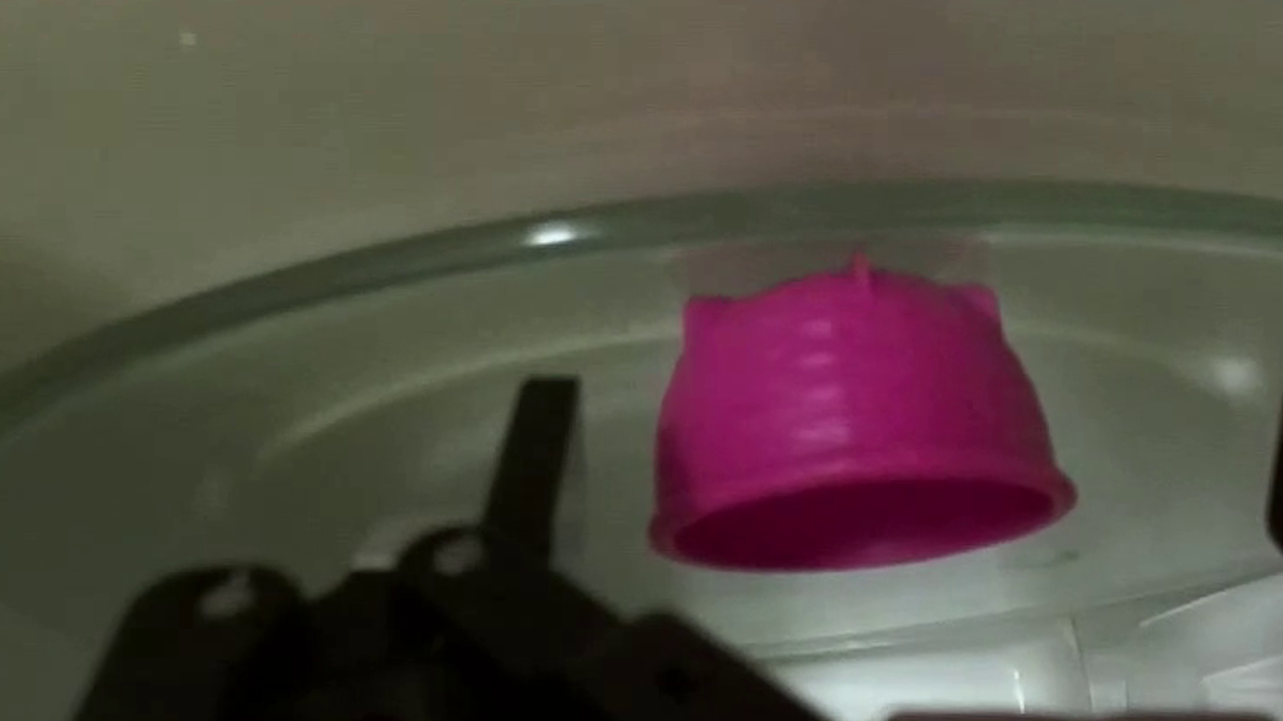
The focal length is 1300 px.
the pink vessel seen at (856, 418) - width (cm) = 5.3
